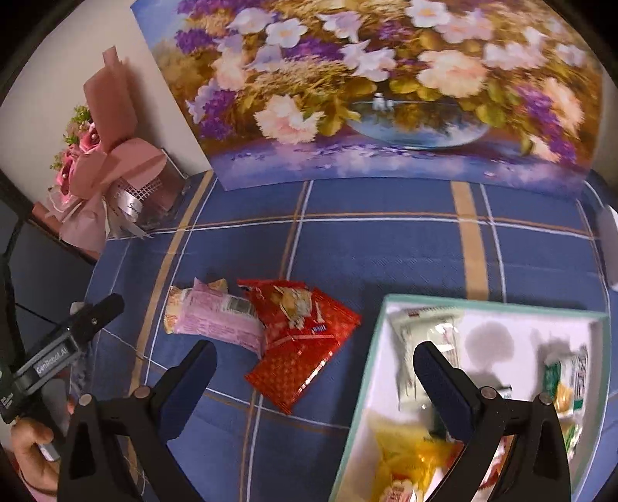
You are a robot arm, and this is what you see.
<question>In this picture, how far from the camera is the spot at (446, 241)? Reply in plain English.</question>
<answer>The distance between the lens and the spot at (446, 241) is 0.224 metres.</answer>
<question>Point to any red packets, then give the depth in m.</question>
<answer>(305, 340), 0.199 metres</answer>
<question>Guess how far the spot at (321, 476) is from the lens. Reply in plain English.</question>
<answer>The distance from the camera to the spot at (321, 476) comes out to 0.162 metres.</answer>
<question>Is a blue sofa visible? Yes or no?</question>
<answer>No</answer>
